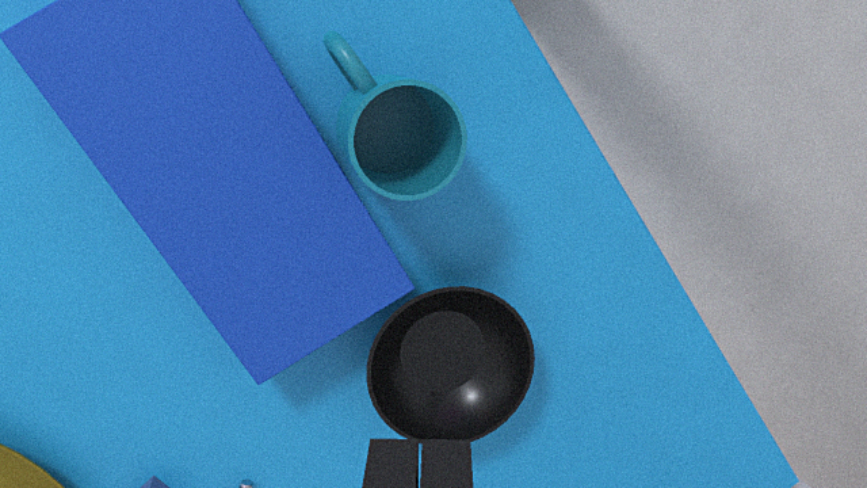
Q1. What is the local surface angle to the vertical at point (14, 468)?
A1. 70°

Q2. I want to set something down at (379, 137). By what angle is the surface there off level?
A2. 0°

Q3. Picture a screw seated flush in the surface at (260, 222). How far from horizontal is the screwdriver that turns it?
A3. 90°

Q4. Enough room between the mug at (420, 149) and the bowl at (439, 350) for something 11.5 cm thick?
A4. no

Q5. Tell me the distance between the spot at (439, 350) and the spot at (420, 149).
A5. 14.0 cm

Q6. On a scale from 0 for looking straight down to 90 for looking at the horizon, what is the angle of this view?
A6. 19°

